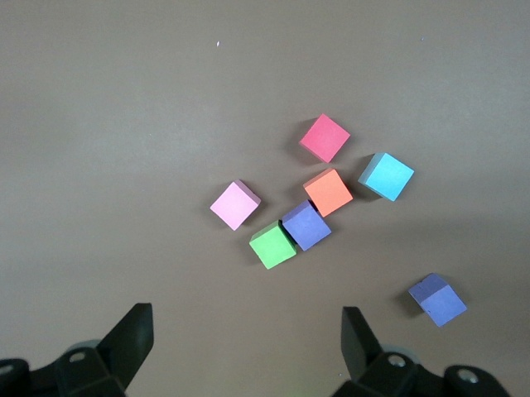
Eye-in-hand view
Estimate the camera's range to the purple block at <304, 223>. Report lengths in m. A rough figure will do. around 0.55 meters
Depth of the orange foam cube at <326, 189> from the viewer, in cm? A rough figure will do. around 54 centimeters
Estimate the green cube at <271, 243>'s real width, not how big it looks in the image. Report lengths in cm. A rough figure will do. around 6 centimeters
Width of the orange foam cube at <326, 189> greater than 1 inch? yes
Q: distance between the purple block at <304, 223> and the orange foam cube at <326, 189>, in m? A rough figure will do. around 0.07 meters
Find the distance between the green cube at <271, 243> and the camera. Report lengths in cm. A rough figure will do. around 56 centimeters
